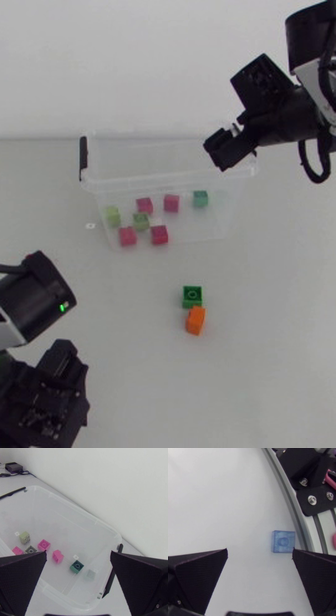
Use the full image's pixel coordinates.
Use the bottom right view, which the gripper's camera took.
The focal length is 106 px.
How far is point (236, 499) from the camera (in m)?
0.171
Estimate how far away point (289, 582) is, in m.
0.156
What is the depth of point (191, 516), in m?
0.159
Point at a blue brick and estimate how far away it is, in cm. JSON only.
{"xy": [283, 541], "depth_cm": 14.5}
